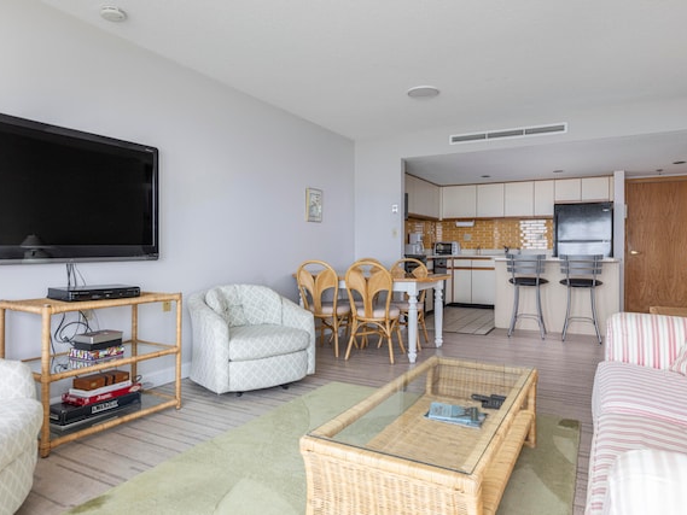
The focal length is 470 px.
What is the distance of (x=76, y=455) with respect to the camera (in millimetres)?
2380

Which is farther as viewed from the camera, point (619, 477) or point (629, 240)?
point (629, 240)

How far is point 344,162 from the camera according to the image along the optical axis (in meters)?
5.96

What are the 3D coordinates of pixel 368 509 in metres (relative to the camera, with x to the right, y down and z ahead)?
(0.08, 0.82, 1.54)

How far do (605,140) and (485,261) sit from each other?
147 inches

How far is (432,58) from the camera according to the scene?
3.53 m

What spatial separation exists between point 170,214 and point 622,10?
329 centimetres

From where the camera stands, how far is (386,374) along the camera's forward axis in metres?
3.91

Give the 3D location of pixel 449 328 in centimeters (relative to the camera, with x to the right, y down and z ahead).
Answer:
(138, 92, 613)

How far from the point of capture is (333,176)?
573 centimetres

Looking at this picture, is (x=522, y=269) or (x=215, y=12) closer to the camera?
(x=215, y=12)

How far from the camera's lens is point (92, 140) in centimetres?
297

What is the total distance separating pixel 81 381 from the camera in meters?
2.70

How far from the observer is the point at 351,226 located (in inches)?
241

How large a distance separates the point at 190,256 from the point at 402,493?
9.22 feet

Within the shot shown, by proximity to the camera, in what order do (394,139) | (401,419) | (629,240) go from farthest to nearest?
(629,240)
(394,139)
(401,419)

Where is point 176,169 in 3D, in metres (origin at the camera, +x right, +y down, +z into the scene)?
(-1.28, -0.68, 3.68)

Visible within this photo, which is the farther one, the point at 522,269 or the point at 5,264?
the point at 522,269

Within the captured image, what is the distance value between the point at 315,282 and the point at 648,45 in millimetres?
3209

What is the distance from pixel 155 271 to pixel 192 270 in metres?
0.36

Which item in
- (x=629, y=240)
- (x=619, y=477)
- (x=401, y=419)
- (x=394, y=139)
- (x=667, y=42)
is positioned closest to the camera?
(x=619, y=477)

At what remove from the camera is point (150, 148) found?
336 centimetres

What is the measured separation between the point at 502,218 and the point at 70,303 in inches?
294
